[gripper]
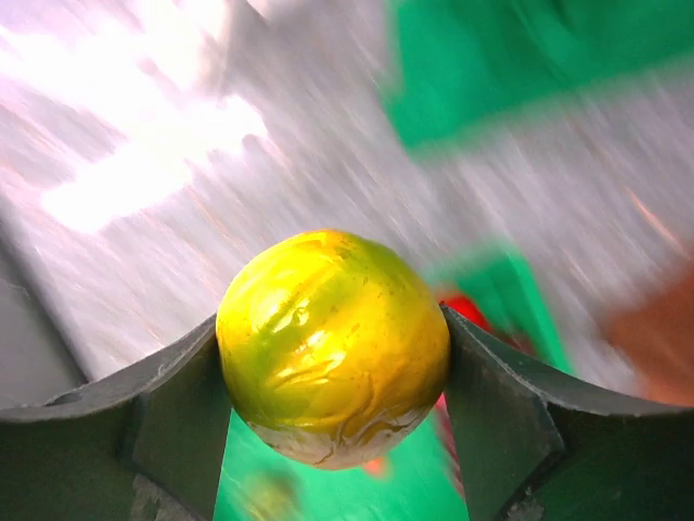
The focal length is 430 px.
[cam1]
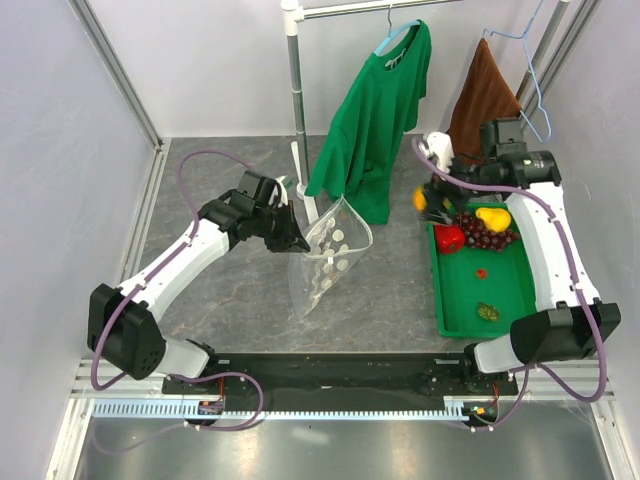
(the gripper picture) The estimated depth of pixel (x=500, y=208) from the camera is 40.7cm.
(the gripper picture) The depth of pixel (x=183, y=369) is 9.6cm.
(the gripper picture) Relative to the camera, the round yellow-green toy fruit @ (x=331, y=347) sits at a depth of 9.9cm.
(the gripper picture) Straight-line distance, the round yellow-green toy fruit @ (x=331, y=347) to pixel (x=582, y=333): 39.2cm.
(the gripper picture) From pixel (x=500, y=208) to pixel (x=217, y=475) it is 35.9cm.
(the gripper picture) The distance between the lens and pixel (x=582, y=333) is 40.9cm.
